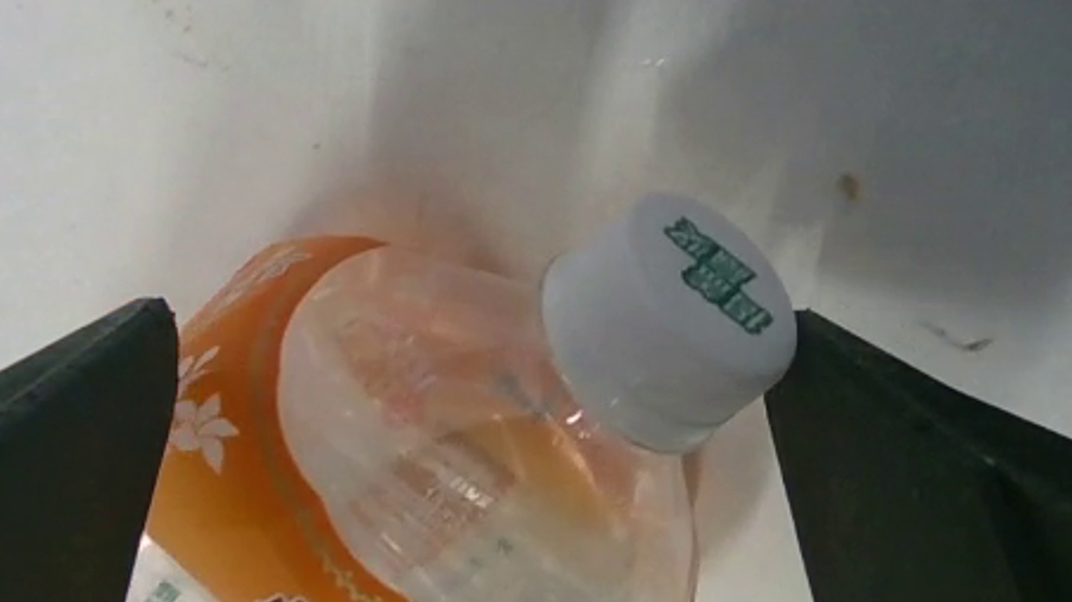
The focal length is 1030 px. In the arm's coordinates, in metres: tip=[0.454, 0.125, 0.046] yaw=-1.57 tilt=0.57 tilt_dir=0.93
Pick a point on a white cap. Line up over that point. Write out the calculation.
White cap: pixel (670, 323)
Spot straight below the gripper: (561, 210)
Gap right in the picture ≈ 0.033 m
Gap up in the picture ≈ 0.019 m (as if seen from straight overhead; perspective puts the point's pixel below the landing spot)
Picture right, in the arm's axes = (cos(yaw), sin(yaw)) = (cos(-1.57), sin(-1.57)) = (0.001, -1.000)
Picture up, in the arm's axes = (-sin(yaw), cos(yaw)) = (1.000, 0.001)
Move = gap right * picture right + gap up * picture up = 0.033 * (0.001, -1.000) + 0.019 * (1.000, 0.001) = (0.019, -0.033) m
New position = tip + move = (0.454, 0.125) + (0.019, -0.033) = (0.473, 0.092) m
Length of the move = sqrt(0.019^2 + (-0.033)^2) = 0.038 m
Lined up before the move (within 0.02 m)? 0.038 >= 0.02, so no
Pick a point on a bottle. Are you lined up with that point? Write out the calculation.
Bottle: pixel (418, 551)
Spot straight below the gripper: (561, 210)
Gap right in the picture ≈ 0.005 m (as if seen from straight overhead; perspective puts the point's pixel left of the landing spot)
Gap up in the picture ≈ -0.022 m
Picture right, in the arm's axes = (cos(yaw), sin(yaw)) = (cos(-1.57), sin(-1.57)) = (0.001, -1.000)
Picture up, in the arm's axes = (-sin(yaw), cos(yaw)) = (1.000, 0.001)
Move = gap right * picture right + gap up * picture up = 0.005 * (0.001, -1.000) + (-0.022) * (1.000, 0.001) = (-0.022, -0.005) m
New position = tip + move = (0.454, 0.125) + (-0.022, -0.005) = (0.432, 0.120) m
Length of the move = sqrt((-0.022)^2 + (-0.005)^2) = 0.023 m
Lined up (within 0.02 m)? 0.023 >= 0.02, so no
